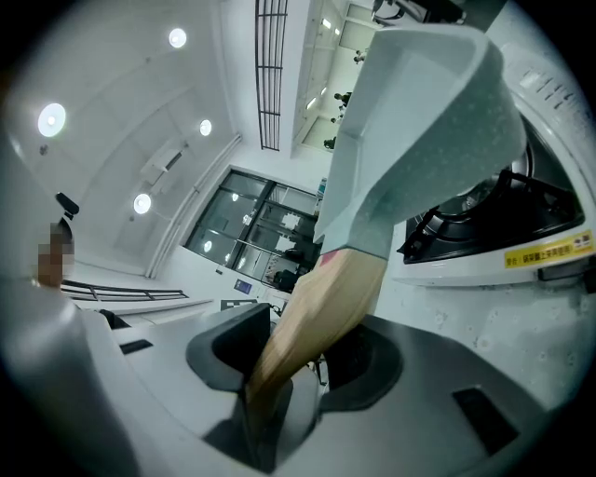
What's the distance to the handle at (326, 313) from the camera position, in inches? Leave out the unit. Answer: 2.3
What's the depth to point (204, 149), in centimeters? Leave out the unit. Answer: 396.3
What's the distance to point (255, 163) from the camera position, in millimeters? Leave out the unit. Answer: 4768
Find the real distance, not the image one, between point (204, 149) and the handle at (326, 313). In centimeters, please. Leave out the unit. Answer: 596.9
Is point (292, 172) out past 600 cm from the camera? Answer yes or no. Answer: no
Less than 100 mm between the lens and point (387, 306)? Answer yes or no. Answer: no
